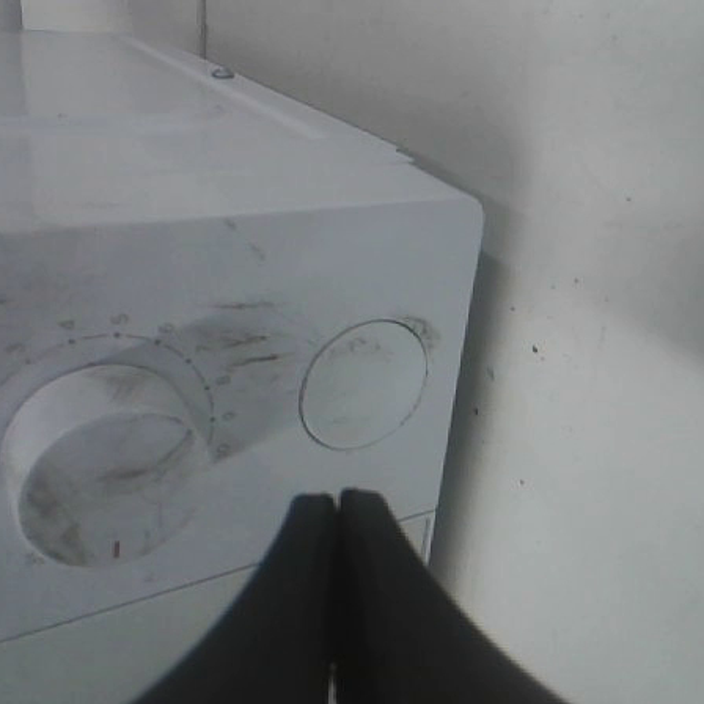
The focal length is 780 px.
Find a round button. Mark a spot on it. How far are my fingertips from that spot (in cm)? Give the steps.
Where the fingertips would meet: pixel (335, 550), depth ≈ 12.0 cm
Round button: pixel (365, 385), depth ≈ 19.1 cm
Ahead = object depth − fingertip depth = 19.1 − 12.0 = 7.1 cm
Right of the fingertips ≈ 0.7 cm
Down from the fingertips ≈ -2.2 cm
Distance = √(ahead² + right² + down²) = √(7.1² + 0.7² + (-2.2)²) = 7.5 cm
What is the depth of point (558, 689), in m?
0.215
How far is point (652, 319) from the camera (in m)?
0.169
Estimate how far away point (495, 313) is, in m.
0.216
